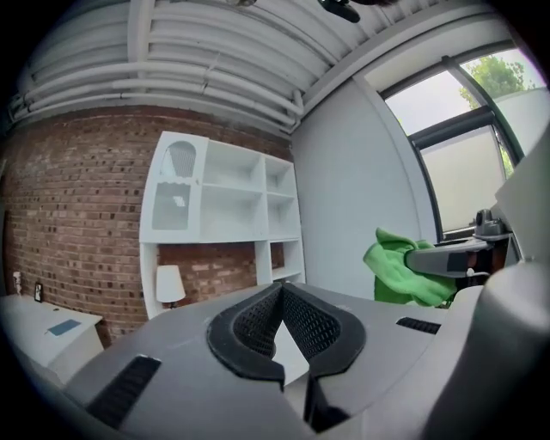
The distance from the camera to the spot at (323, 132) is 118.5 centimetres.
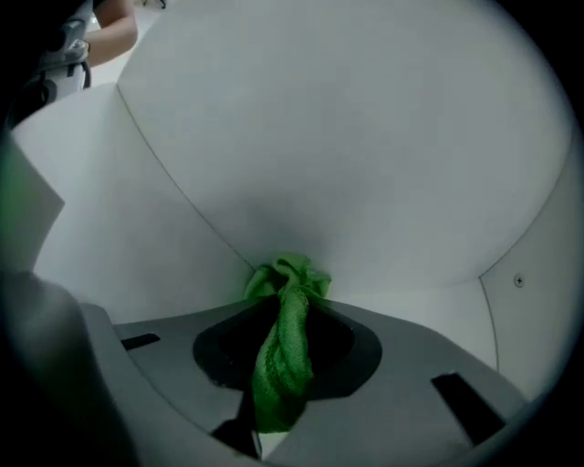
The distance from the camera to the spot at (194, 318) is 5.5 centimetres.
